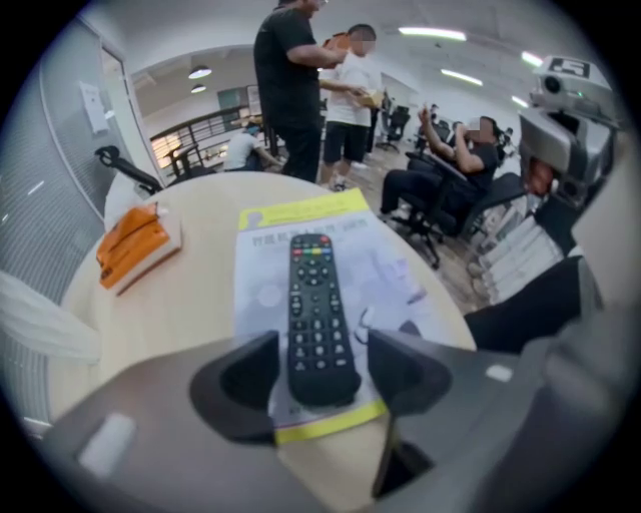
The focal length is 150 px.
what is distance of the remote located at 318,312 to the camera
108 mm
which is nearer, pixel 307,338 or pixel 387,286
pixel 307,338
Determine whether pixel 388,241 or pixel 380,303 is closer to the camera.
pixel 380,303
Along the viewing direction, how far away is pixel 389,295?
137 mm
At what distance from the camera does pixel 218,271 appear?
161 mm
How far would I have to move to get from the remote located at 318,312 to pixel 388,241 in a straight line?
127 mm
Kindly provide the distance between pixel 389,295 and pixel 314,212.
141 mm
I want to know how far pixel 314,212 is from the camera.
205 mm
